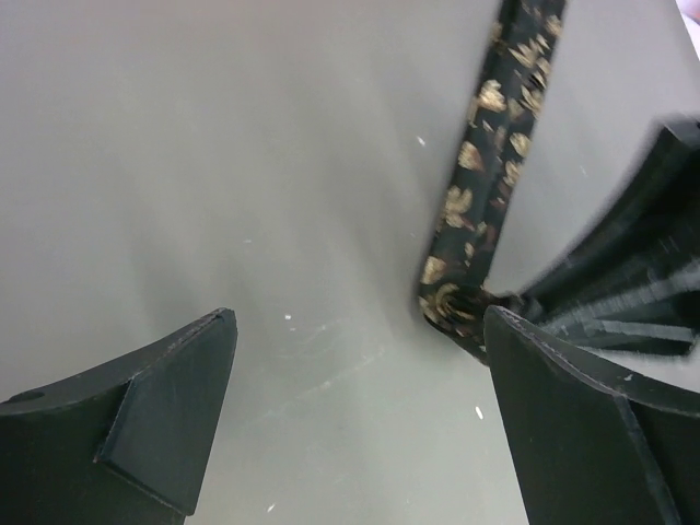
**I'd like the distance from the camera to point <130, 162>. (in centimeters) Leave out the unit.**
20.6

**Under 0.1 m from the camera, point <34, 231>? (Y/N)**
N

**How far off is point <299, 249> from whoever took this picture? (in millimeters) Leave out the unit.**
241

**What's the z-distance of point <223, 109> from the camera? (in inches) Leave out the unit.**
9.2

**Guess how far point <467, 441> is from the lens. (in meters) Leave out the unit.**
0.269

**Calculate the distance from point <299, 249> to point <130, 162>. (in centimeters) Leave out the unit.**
9.5

